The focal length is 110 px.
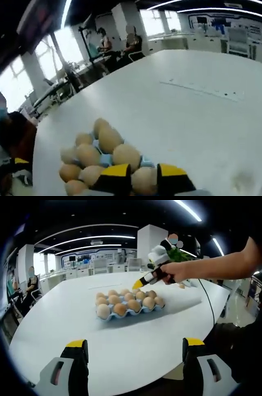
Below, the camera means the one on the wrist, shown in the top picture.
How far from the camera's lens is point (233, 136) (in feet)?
0.456

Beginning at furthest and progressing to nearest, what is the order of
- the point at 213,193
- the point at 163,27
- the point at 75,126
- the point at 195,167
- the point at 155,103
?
1. the point at 163,27
2. the point at 75,126
3. the point at 155,103
4. the point at 195,167
5. the point at 213,193

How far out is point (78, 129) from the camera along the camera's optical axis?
1.081 feet

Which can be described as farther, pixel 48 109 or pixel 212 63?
pixel 48 109

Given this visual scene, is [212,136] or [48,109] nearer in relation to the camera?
[212,136]

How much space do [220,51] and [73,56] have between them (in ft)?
15.233

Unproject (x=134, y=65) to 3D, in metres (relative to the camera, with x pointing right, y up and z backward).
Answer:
(0.021, 0.222, -0.756)

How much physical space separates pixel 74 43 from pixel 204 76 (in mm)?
4740

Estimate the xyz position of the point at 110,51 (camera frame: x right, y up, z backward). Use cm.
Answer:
(-47.6, 104.5, -234.2)

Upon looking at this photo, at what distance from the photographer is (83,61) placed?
4.152 meters

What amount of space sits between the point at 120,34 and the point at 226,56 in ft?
14.610

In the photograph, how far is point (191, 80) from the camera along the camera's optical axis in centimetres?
35.7

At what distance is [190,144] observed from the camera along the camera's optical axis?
0.168 metres

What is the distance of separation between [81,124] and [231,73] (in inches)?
23.62

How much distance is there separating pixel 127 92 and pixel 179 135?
0.902 ft

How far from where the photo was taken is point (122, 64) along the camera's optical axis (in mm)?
2256

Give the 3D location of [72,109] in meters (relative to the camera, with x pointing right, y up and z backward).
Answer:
(-0.273, -0.048, -0.480)

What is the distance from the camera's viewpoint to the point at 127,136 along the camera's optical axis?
24.0 cm

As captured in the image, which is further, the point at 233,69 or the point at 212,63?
the point at 212,63

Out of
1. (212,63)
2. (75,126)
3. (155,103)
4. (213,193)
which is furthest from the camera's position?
(212,63)

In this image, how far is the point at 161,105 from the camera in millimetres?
296

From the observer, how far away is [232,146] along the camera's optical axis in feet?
0.408

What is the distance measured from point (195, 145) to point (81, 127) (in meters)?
0.321
